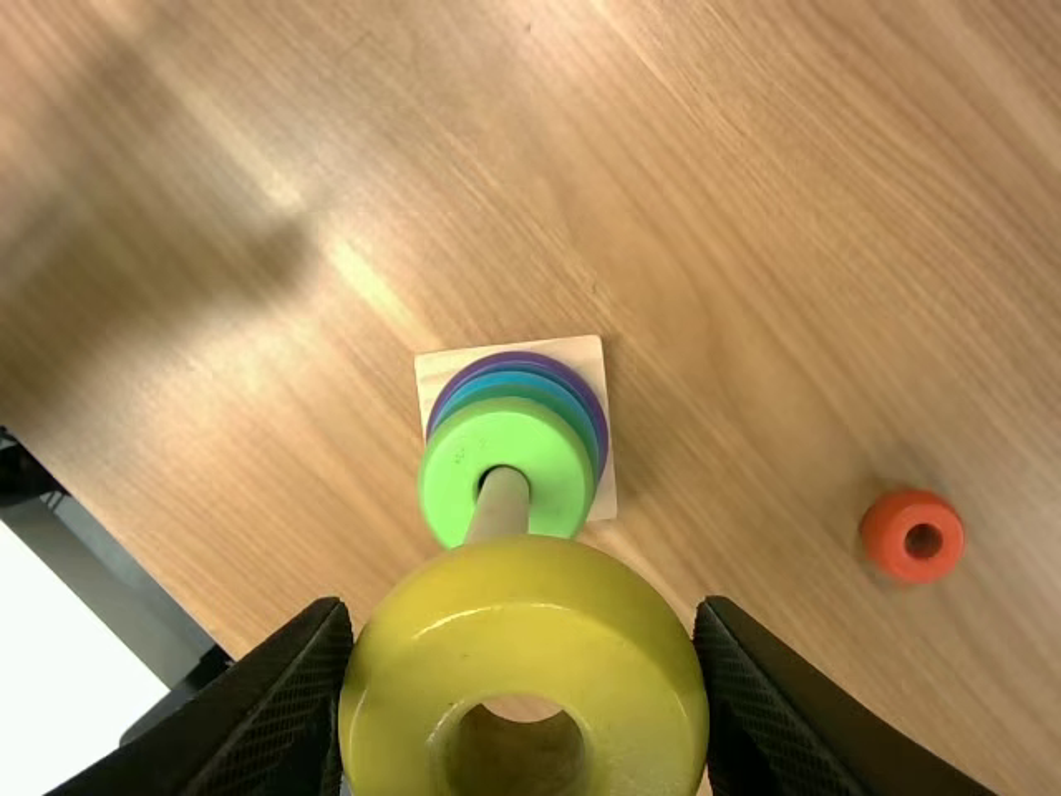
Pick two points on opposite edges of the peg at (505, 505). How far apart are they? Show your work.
Actual span ≈ 1.3 cm
Edge pixels: (476, 503), (529, 508)
Span in pixels = √((529 − 476)² + (508 − 503)²) = 53 px
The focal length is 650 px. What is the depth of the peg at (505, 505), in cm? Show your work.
Depth = focal length × actual span / span in pixels = 650 × 1.3 / 53 = 15.9 cm
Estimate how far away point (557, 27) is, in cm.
28.7
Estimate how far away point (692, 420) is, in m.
0.306
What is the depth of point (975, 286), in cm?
29.7
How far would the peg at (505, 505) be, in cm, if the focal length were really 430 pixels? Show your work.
Depth = focal length × actual span / span in pixels = 430 × 1.3 / 53 = 10.5 cm
